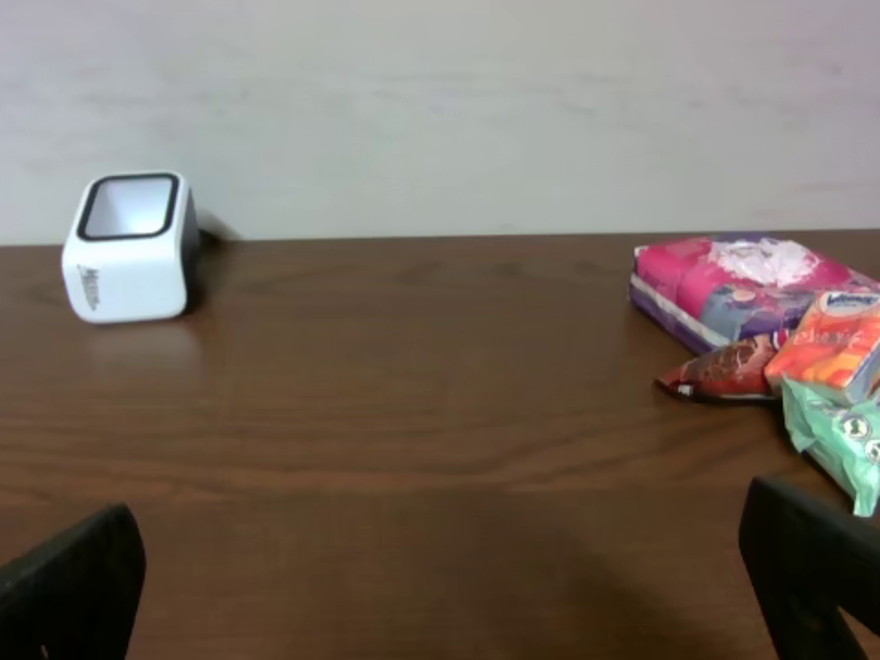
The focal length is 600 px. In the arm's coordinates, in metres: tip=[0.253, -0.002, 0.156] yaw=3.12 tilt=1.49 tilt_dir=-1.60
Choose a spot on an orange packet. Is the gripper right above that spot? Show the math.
Orange packet: pixel (857, 330)
Spot straight below the gripper: below the picture
Error right in the picture ≈ 0.247 m
Error up in the picture ≈ 0.230 m
Picture right, in the arm's axes = (cos(yaw), sin(yaw)) = (cos(3.12), sin(3.12)) = (-1.000, 0.022)
Picture up, in the arm's axes = (-sin(yaw), cos(yaw)) = (-0.022, -1.000)
Move = error right × picture right + error up × picture up = 0.247 × (-1.000, 0.022) + 0.230 × (-0.022, -1.000) = (-0.252, -0.225) m
New position = tip + move = (0.253, -0.002) + (-0.252, -0.225) = (0.001, -0.227) m
Length of the move = √((-0.252)² + (-0.225)²) = 0.338 m
Lined up (within 0.02 m)? 0.338 ≥ 0.02, so no
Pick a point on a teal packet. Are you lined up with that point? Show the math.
Teal packet: pixel (860, 439)
Spot straight below the gripper: below the picture
Error right in the picture ≈ 0.225 m
Error up in the picture ≈ 0.175 m
Picture right, in the arm's axes = (cos(yaw), sin(yaw)) = (cos(3.12), sin(3.12)) = (-1.000, 0.022)
Picture up, in the arm's axes = (-sin(yaw), cos(yaw)) = (-0.022, -1.000)
Move = error right × picture right + error up × picture up = 0.225 × (-1.000, 0.022) + 0.175 × (-0.022, -1.000) = (-0.229, -0.170) m
New position = tip + move = (0.253, -0.002) + (-0.229, -0.170) = (0.024, -0.172) m
Length of the move = √((-0.229)² + (-0.170)²) = 0.285 m
Lined up (within 0.02 m)? 0.285 ≥ 0.02, so no
